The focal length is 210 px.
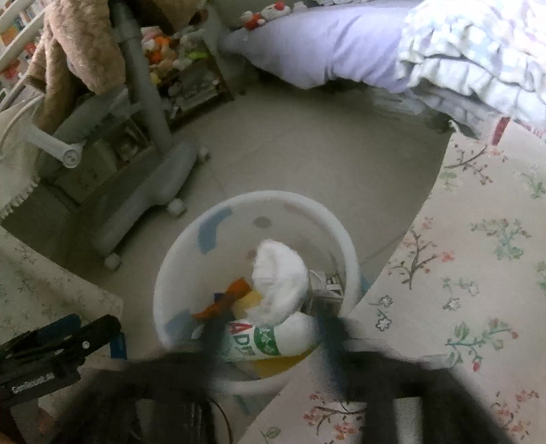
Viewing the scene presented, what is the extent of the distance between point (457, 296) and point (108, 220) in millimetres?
951

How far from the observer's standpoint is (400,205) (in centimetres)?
55.0

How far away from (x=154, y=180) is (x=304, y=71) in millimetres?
671

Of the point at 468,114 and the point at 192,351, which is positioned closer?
the point at 192,351

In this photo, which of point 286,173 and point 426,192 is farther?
point 286,173

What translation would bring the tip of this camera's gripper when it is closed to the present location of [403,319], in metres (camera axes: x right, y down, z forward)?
(0.077, 0.018, 0.000)

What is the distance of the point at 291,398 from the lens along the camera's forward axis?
4.85 inches

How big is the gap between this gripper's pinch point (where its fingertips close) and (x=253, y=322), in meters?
0.073

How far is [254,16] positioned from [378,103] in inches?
28.77

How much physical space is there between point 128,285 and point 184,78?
4.021 feet

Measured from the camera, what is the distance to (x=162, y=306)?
0.210 m

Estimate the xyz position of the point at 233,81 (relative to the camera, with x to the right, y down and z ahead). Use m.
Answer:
(-0.254, -0.922, 1.350)

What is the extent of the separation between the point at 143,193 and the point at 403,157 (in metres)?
0.851

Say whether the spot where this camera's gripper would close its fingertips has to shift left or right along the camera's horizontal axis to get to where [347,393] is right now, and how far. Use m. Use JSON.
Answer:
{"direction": "right", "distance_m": 0.020}

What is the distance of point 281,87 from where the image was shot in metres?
1.248

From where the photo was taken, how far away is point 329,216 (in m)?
0.209

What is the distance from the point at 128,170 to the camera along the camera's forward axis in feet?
3.158

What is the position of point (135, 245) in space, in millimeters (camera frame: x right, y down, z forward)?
(-500, 60, 801)

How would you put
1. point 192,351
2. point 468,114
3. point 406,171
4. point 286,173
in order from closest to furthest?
1. point 192,351
2. point 468,114
3. point 406,171
4. point 286,173

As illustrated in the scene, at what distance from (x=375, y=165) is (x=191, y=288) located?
604mm

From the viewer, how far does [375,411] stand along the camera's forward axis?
0.047 meters

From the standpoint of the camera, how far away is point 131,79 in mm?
638

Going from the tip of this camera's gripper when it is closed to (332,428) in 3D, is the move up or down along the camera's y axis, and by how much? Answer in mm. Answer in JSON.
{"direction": "down", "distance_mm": 74}

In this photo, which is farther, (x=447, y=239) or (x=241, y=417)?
(x=241, y=417)

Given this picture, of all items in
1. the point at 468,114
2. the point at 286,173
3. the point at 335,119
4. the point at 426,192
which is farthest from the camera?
the point at 335,119

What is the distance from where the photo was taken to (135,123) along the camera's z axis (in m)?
1.169

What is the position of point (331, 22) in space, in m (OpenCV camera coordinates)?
(0.165, -0.593, 0.518)
